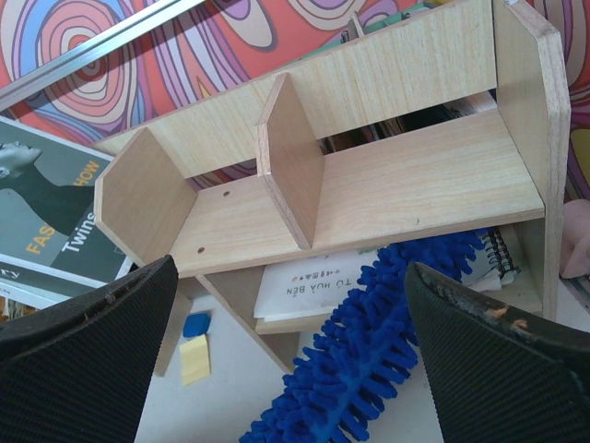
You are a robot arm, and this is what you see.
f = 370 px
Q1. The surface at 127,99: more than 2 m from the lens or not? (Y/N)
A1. N

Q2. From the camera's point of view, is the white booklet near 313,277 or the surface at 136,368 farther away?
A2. white booklet near 313,277

